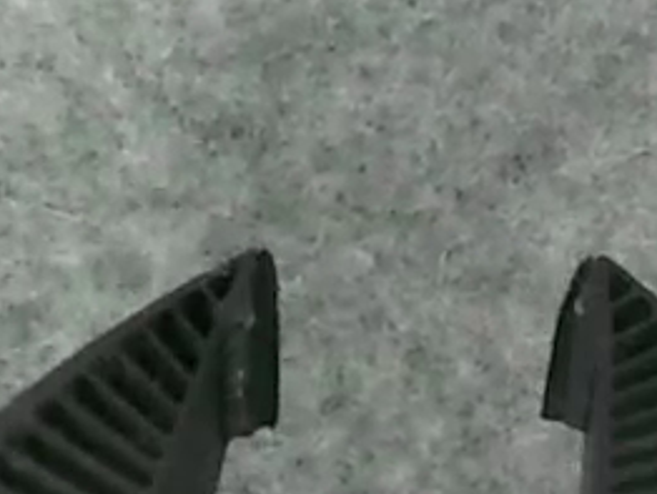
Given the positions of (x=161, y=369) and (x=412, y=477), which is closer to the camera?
(x=161, y=369)

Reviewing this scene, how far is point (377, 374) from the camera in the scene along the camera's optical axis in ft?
0.49

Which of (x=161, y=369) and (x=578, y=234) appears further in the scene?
(x=578, y=234)

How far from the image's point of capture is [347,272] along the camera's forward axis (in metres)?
0.15

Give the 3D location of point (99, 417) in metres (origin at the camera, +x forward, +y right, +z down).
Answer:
(0.101, -0.020, 0.015)

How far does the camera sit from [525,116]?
148mm

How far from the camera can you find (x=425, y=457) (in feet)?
0.50

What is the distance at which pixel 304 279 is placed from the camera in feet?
0.49

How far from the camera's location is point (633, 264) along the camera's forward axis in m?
0.15

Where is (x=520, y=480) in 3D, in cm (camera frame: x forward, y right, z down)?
(15.3, 2.5, 3.0)

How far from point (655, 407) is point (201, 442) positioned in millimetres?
41

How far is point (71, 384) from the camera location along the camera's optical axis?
4.06 inches

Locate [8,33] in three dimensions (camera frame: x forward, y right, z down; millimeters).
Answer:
(142, -41, -27)

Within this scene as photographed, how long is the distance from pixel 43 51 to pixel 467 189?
0.06 m

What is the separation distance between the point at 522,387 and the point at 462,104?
0.123 ft

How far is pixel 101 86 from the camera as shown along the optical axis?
0.472 ft

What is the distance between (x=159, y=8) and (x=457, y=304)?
0.178 feet

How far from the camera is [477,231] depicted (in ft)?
0.49

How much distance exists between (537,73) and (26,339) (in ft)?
0.24

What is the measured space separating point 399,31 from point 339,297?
0.116ft
